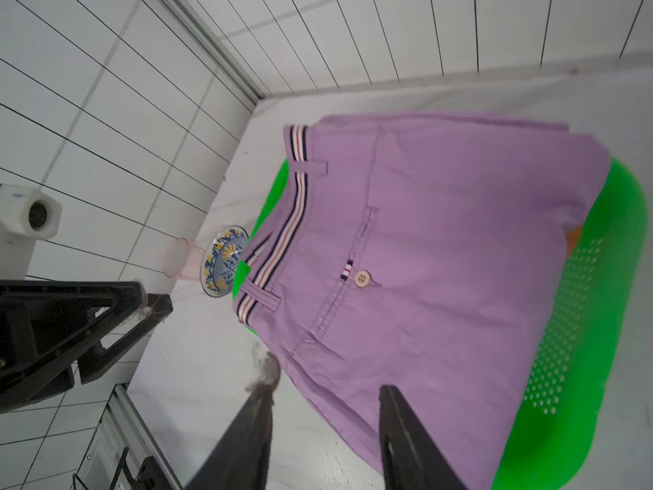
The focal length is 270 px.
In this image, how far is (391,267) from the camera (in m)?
0.28

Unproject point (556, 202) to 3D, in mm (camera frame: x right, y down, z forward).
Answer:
(180, -31, 212)

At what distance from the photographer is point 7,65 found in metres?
0.42

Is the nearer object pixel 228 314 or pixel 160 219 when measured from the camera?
pixel 228 314

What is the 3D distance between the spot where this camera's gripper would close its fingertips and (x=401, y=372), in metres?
0.16

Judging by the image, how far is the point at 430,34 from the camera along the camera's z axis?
39.3 centimetres

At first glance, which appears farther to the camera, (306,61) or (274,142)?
(274,142)

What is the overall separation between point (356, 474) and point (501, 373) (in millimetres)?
224

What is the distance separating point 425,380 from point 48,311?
0.25 metres

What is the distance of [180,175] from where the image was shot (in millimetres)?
643

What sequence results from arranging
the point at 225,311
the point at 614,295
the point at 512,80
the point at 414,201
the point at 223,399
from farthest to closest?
the point at 225,311 → the point at 223,399 → the point at 512,80 → the point at 414,201 → the point at 614,295

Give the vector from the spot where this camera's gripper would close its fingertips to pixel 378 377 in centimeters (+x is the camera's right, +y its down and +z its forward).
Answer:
(4.4, 5.8, 14.5)

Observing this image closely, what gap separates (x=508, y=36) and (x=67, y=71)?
0.69m

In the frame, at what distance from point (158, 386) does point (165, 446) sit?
10.8 cm

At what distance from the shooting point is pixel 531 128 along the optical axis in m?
0.22

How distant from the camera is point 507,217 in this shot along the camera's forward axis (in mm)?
232

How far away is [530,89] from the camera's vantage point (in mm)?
373

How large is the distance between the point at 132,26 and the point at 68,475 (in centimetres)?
87.3

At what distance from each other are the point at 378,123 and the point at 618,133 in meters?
0.27

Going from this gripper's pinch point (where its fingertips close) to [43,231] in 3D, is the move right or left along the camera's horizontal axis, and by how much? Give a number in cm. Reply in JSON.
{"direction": "left", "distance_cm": 15.0}

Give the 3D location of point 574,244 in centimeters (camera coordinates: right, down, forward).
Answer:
(19.9, 0.0, 21.7)

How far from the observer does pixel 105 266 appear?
1.867 ft

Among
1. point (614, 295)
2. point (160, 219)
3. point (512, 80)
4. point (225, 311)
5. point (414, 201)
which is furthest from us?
point (160, 219)

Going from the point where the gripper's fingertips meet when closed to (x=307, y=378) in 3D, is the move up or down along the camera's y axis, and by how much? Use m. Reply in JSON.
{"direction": "down", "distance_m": 0.073}

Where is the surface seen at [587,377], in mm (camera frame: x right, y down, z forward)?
(176, 83, 182)

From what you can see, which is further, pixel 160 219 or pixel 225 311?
pixel 160 219

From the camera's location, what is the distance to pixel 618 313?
0.600 ft
